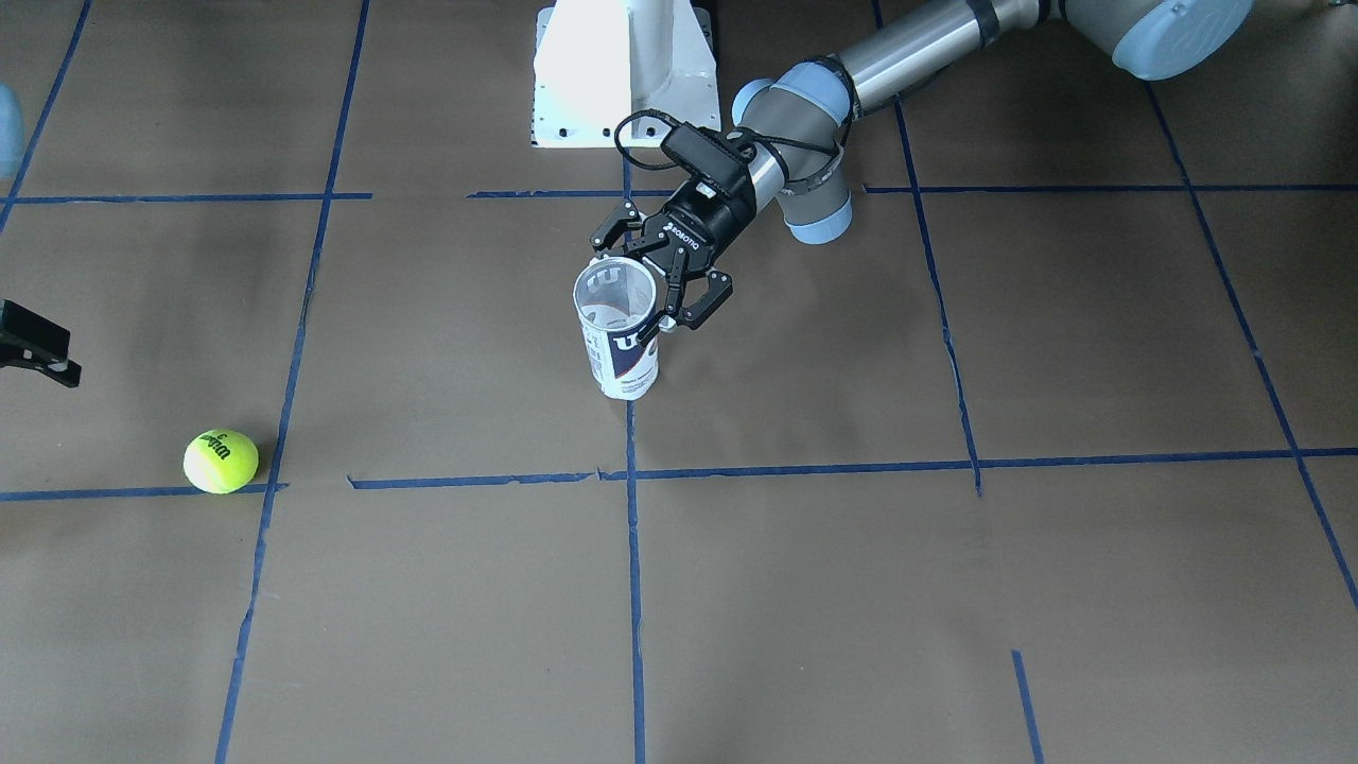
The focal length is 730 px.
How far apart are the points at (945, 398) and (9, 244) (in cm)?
118.0
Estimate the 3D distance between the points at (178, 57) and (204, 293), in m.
0.417
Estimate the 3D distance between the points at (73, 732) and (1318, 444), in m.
1.392
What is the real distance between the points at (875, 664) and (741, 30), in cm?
92.4
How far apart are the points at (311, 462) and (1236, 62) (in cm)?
146.0
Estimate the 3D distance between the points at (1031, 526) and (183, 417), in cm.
97.8
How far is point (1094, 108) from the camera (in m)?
1.100
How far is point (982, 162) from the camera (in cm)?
105.3
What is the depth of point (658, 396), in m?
0.878
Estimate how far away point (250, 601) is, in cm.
75.9
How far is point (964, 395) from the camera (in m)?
0.894
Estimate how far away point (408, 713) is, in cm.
72.6
